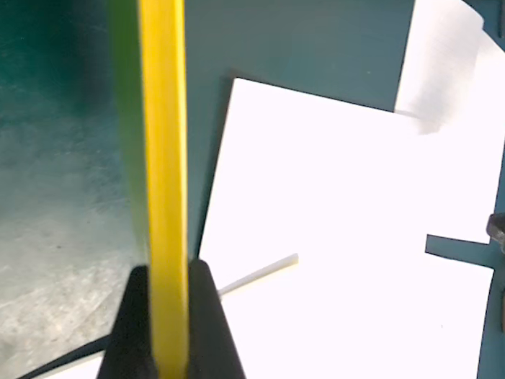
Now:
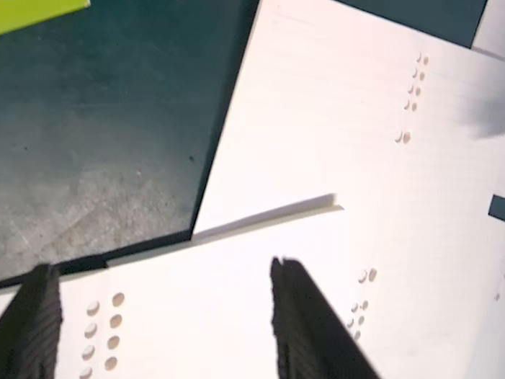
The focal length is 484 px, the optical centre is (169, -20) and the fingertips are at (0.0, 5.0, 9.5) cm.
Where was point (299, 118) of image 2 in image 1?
[268, 190]
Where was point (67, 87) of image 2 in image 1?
[89, 190]
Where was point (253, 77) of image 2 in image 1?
[229, 161]
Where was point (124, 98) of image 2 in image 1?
[130, 192]
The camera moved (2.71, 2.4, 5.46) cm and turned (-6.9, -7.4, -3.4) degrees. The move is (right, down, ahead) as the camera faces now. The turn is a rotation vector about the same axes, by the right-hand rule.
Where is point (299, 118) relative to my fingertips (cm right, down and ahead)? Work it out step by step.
Same point in image 1: (268, 190)
Lens distortion: small, but non-square pixels can throw off triangulation
Depth by eye ≈ 25.2 cm
Right of the camera ≈ 6.8 cm
Down from the camera ≈ 6.7 cm
From the fingertips = (right, down, depth) - fingertips = (6.8, 6.7, 25.2) - (0.0, 5.0, 9.5) = (6.8, 1.7, 15.7) cm
Is that point where the fingertips would close? no
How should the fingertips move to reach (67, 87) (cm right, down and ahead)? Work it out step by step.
Same point in image 1: (89, 190)
Lens distortion: small
With the camera's turn undone = (89, 190) rotated by (6.9, 7.4, 3.4) degrees = (144, 119)
Parallax in x = 144 - 67 = 77 px
Pixels from centre = 144 - 169 = -25 px
Depth = (focal length · move right - pixels from centre · move ahead) / parallax = (484 · 2.71 - (-25) · 5.46) / 77 = (1311.64 - (-136.5)) / 77 = 1448.14 / 77 = 18.8 cm
Right of the camera ≈ -4.0 cm
Down from the camera ≈ 3.9 cm
From the fingertips = (right, down, depth) - fingertips = (-4.0, 3.9, 18.8) - (0.0, 5.0, 9.5) = (-4.0, -1.1, 9.3) cm
Is that point where the fingertips would close? no
